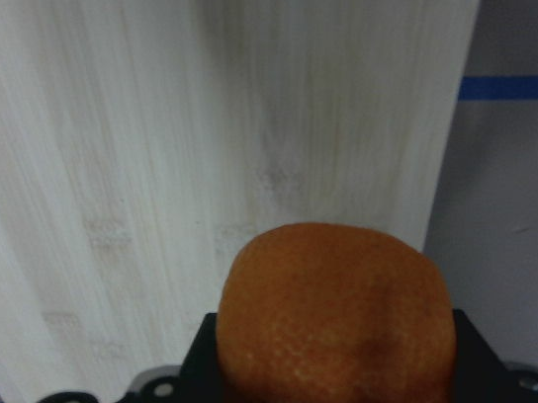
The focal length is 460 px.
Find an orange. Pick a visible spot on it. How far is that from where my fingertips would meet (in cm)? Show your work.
Where the fingertips would meet: at (329, 332), depth ≈ 16.0 cm
Orange: at (334, 314), depth ≈ 12.2 cm
Forward = object depth − fingertip depth = 12.2 − 16.0 = -3.8 cm
Right of the fingertips ≈ -0.2 cm
Down from the fingertips ≈ -1.9 cm
Total distance = √(forward² + right² + down²) = √((-3.8)² + (-0.2)² + (-1.9)²) = 4.3 cm
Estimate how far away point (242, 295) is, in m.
0.132
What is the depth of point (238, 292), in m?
0.133
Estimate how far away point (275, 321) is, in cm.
12.2
